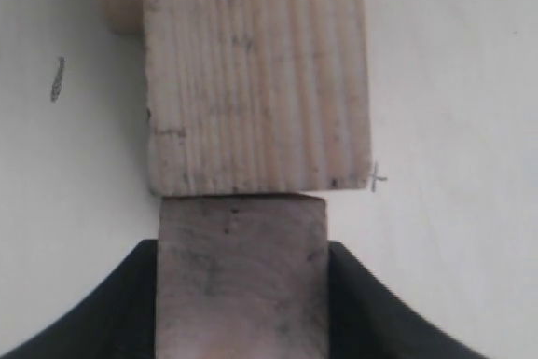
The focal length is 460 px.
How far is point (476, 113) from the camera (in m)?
0.160
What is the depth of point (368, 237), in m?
0.153
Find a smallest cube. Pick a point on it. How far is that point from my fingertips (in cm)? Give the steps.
Where the fingertips would meet: pixel (236, 268), depth ~ 12.0 cm
Smallest cube: pixel (241, 300), depth ~ 9.0 cm
Ahead = object depth - fingertip depth = 9.0 - 12.0 = -3.0 cm
Right of the fingertips ~ 0.1 cm
Down from the fingertips ~ -0.2 cm
Total distance = sqrt(ahead**2 + right**2 + down**2) = sqrt((-3.0)**2 + 0.1**2 + (-0.2)**2) = 3.0 cm
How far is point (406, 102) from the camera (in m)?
0.157
